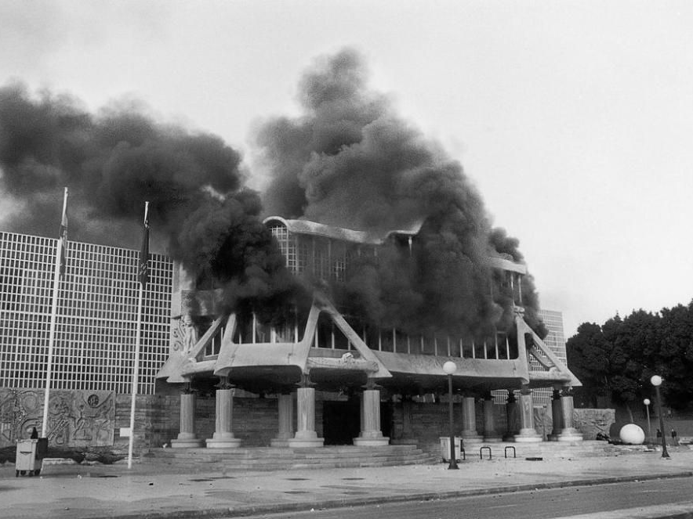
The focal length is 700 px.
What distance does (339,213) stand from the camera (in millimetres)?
47999

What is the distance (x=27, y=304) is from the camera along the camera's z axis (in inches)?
1636

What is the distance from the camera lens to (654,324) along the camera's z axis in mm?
73858

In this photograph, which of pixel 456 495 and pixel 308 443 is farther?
pixel 308 443

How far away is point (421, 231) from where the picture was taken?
156ft

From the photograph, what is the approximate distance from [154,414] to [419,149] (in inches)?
976

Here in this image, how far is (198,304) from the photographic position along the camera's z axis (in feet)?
147

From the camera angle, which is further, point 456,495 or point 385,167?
point 385,167

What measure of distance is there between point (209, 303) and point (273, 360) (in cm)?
762

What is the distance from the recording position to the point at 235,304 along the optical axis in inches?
1644

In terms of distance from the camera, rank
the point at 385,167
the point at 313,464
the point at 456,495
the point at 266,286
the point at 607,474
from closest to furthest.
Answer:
the point at 456,495
the point at 607,474
the point at 313,464
the point at 266,286
the point at 385,167

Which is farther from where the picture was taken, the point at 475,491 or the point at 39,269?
the point at 39,269

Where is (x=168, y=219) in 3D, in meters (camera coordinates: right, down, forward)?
(-12.05, -2.70, 47.46)

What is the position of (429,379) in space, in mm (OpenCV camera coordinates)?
(5510, 7913, 46394)

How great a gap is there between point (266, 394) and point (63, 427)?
1485cm

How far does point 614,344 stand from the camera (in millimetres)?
77410

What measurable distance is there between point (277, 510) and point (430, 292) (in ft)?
99.4

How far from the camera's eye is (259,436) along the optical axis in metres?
46.7

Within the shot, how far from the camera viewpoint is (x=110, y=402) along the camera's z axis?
4158cm

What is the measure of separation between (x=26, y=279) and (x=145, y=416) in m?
11.0

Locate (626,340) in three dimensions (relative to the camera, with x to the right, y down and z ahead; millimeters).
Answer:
(30306, 8814, 76101)

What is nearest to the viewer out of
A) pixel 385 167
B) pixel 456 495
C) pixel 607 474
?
pixel 456 495

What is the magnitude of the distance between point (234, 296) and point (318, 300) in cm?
501
